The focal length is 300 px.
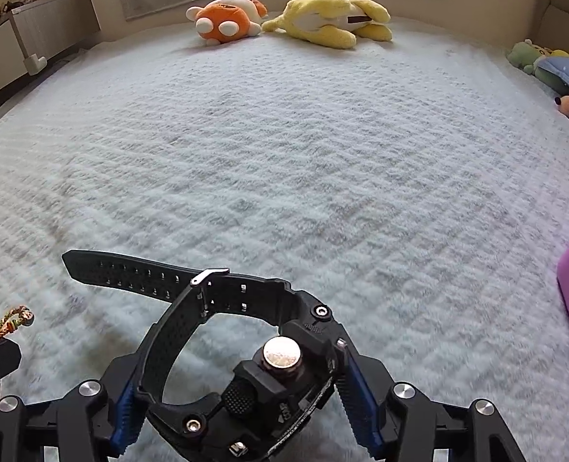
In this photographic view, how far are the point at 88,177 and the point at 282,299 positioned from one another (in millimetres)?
221

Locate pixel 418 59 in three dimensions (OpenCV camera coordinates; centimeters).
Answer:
(25.8, -32.5, 44.9)

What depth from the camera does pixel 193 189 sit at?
204mm

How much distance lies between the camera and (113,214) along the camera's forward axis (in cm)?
19.1

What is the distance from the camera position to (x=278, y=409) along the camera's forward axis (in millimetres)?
70

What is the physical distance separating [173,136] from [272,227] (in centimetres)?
15.1

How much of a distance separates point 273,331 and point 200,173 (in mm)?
136

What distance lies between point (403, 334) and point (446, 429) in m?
0.073

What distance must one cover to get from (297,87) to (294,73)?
0.176ft

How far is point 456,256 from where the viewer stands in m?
0.165

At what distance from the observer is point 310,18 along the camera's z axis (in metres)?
0.429

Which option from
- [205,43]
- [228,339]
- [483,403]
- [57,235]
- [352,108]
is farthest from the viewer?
[205,43]

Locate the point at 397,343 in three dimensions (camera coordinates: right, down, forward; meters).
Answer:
(0.057, 0.053, 0.131)

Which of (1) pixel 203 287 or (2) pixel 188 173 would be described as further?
(2) pixel 188 173

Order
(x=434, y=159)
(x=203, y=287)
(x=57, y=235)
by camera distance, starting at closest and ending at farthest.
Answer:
(x=203, y=287), (x=57, y=235), (x=434, y=159)

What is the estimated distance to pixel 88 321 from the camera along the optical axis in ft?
0.439

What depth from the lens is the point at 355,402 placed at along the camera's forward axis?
0.264 feet

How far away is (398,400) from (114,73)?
0.632 meters

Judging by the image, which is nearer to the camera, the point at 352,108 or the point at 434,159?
the point at 434,159

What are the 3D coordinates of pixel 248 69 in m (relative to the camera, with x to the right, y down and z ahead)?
(-0.042, -0.224, 0.364)

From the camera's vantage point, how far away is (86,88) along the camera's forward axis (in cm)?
41.8

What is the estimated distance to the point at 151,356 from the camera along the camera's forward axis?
82 millimetres

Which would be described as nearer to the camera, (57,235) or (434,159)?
(57,235)
